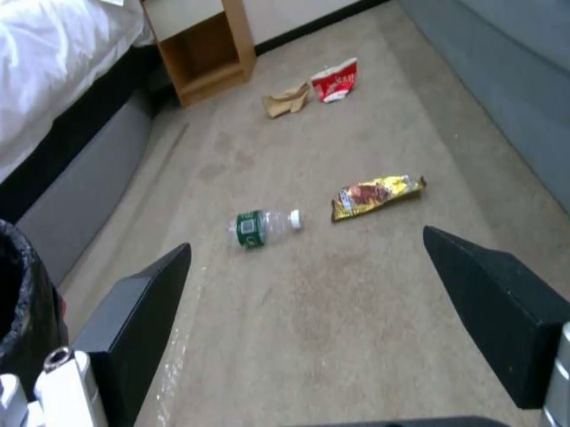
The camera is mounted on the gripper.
Prompt: how long is the yellow-red snack wrapper
Response: Around 20.1 centimetres.

Prompt: How wide does the hand have to open to take the yellow-red snack wrapper?
Response: Around 5.9 centimetres.

Prompt: Can u tell how long the bottle is
Response: Around 18.1 centimetres.

Prompt: Report the longest visible dimension of the crushed red-white cup.
Response: Around 14.6 centimetres.

Prompt: how far away is the bottle from the camera in this shot
Response: Around 66.9 centimetres.

